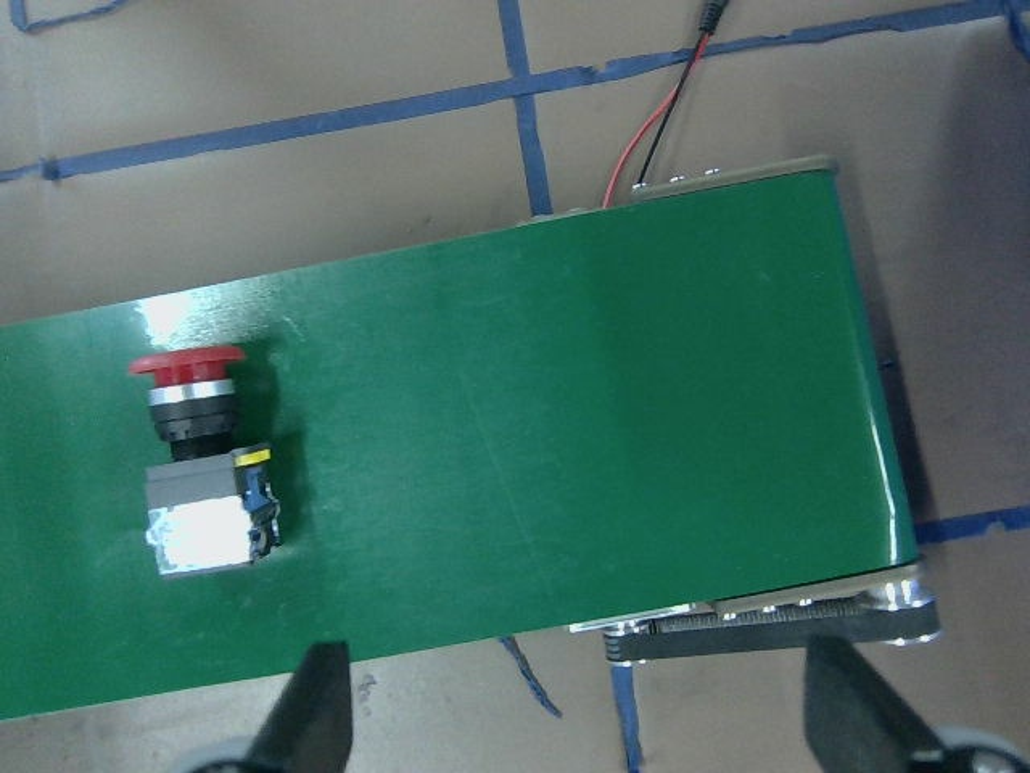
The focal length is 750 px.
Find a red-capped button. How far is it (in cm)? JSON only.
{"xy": [187, 366], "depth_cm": 27.3}
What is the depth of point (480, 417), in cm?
28.5
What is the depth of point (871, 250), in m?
0.352
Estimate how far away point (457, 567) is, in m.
0.281
